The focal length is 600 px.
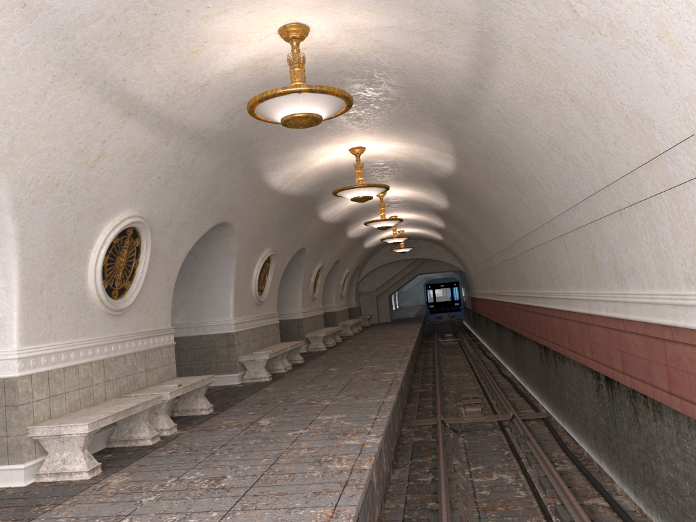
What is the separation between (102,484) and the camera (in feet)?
17.0

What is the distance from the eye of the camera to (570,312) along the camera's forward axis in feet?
26.7

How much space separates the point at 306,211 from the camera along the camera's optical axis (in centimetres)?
1366

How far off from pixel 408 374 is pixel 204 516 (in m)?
8.04

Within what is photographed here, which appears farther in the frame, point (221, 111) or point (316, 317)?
point (316, 317)

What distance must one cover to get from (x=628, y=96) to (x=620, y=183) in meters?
1.13

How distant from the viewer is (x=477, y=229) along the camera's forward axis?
15226mm

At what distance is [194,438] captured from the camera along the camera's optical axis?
267 inches

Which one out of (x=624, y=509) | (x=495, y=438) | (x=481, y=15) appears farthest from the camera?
(x=495, y=438)

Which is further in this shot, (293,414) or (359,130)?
(359,130)

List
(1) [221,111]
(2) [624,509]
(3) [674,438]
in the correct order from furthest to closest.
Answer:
(1) [221,111]
(2) [624,509]
(3) [674,438]

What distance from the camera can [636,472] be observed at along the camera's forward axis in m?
6.27

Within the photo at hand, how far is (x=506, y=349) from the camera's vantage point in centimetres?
1733

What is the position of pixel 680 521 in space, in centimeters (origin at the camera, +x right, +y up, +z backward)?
(286, -224, -517)

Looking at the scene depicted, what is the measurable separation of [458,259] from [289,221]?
54.3ft

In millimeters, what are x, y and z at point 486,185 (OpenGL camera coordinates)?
(2342, 1272, -10205)

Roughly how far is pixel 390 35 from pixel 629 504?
542cm

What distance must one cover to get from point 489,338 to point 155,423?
17.1 m

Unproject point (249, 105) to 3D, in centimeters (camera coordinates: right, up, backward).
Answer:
(-90, 142, -552)

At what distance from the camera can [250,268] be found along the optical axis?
40.1 feet

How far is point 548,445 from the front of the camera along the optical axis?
8.93 metres

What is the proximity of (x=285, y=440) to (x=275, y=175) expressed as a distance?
17.2 feet
